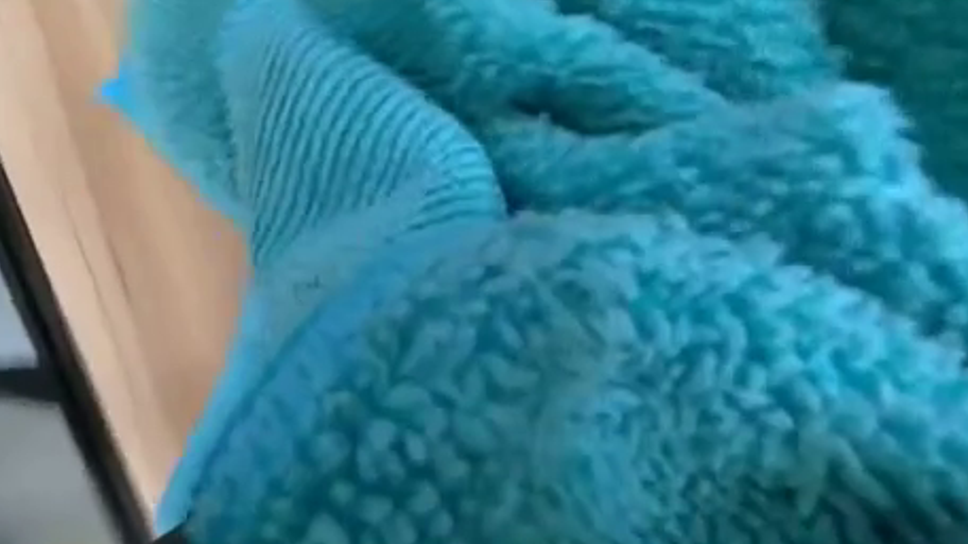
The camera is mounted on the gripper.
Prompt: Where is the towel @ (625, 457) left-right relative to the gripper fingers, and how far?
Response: Maybe 0.009 m to the right.

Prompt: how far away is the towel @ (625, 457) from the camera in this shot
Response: It's 0.059 m away.

